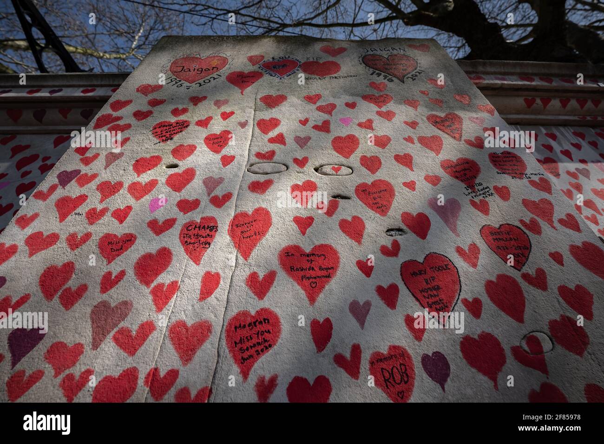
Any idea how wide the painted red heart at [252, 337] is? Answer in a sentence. The painted red heart at [252, 337] has a width of 18.3 cm.
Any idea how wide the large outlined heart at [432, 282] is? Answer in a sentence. The large outlined heart at [432, 282] has a width of 19.8 cm.
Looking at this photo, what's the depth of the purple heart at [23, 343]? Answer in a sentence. Looking through the camera, the purple heart at [23, 343] is about 92.3 cm away.
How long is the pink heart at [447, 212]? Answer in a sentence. In real life, the pink heart at [447, 212] is about 15.9 cm long.
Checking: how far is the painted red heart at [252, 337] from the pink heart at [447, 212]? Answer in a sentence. distance from the painted red heart at [252, 337] to the pink heart at [447, 212] is roughly 77.0 cm
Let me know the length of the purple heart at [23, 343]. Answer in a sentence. In real life, the purple heart at [23, 343] is about 13.1 cm long.
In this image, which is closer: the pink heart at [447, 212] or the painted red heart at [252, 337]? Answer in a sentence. When the pink heart at [447, 212] and the painted red heart at [252, 337] are compared by distance to the camera, the closer is the painted red heart.
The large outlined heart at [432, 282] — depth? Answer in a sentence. The distance from the camera to the large outlined heart at [432, 282] is 102.4 cm.
